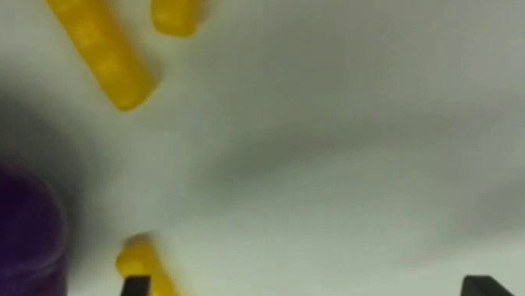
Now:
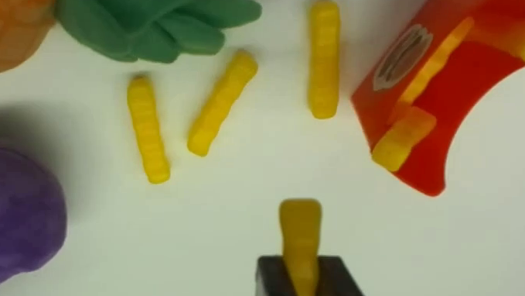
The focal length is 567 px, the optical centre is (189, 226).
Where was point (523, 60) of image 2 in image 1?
out of view
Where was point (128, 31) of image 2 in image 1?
out of view
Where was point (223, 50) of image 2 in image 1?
out of view
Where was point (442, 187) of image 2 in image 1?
out of view
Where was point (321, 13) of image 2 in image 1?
out of view
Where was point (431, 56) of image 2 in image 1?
out of view
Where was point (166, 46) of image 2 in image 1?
out of view
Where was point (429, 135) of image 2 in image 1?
out of view
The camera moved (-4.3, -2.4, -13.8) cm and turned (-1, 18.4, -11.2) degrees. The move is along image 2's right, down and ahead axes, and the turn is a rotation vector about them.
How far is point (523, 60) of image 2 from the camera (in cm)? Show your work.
Same point in image 1: out of view, so can't triangulate
Depth ≈ 21.2 cm
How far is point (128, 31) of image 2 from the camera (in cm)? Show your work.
Same point in image 1: out of view, so can't triangulate
Depth ≈ 21.9 cm
